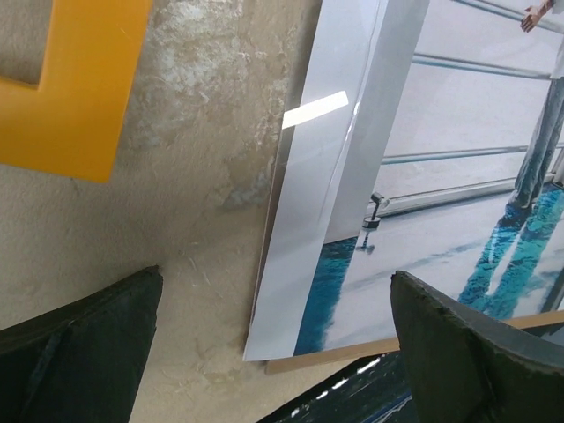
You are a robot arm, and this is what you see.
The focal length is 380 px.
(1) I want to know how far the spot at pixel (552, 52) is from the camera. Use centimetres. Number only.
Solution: 19.1
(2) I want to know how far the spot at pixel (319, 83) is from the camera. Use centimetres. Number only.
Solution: 14.6
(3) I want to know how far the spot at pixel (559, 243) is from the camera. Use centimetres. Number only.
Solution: 27.2
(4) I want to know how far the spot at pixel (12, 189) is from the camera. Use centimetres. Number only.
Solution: 11.9
